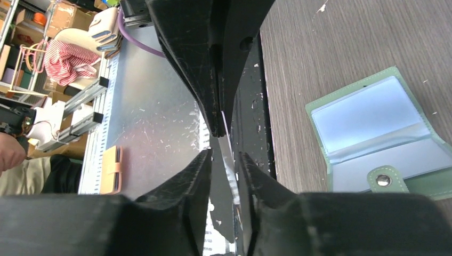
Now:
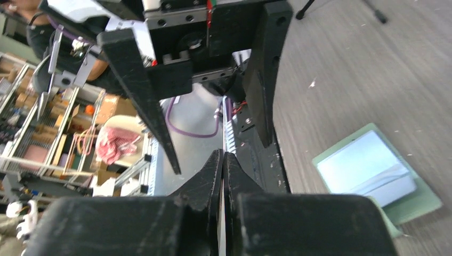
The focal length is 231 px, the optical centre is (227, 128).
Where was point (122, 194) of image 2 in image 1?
[72, 122]
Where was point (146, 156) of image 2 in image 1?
[102, 79]
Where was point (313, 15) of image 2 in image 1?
out of view
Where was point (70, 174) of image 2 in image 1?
[19, 92]
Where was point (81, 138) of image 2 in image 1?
[30, 53]
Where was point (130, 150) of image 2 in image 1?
[88, 73]
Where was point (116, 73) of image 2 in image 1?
moved
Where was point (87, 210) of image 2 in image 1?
on the gripper
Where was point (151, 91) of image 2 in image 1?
moved
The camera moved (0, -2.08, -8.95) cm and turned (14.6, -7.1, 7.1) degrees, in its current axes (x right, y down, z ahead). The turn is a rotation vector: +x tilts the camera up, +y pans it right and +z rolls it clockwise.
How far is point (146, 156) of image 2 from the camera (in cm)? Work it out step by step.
Match in image 1: (102, 79)
Lens distortion: small
Corrected for the turn = (102, 79) rotated by (-14.6, 7.1, -7.1) degrees = (137, 153)
Shift in x = 137 - 146 = -9 px, too small to triangulate
Estimated depth ~ 82.6 cm
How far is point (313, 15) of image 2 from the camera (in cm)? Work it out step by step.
Match in image 1: out of view, so can't triangulate
Estimated depth ~ 49.0 cm
